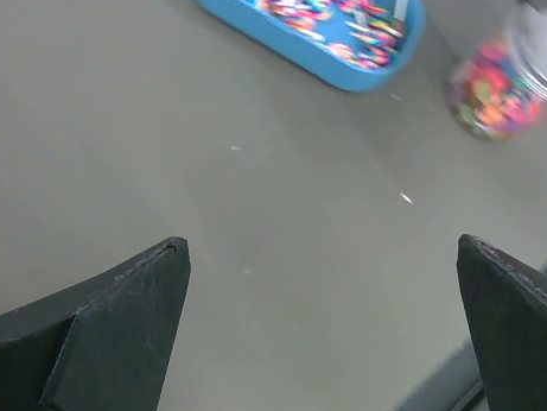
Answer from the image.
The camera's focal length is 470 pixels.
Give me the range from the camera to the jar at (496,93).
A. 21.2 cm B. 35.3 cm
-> B. 35.3 cm
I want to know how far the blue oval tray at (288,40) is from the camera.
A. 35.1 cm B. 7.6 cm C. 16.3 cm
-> A. 35.1 cm
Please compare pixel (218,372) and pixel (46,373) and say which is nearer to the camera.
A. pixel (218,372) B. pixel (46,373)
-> B. pixel (46,373)
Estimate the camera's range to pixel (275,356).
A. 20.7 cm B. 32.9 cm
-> B. 32.9 cm
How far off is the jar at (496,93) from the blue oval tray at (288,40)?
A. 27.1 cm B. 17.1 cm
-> B. 17.1 cm
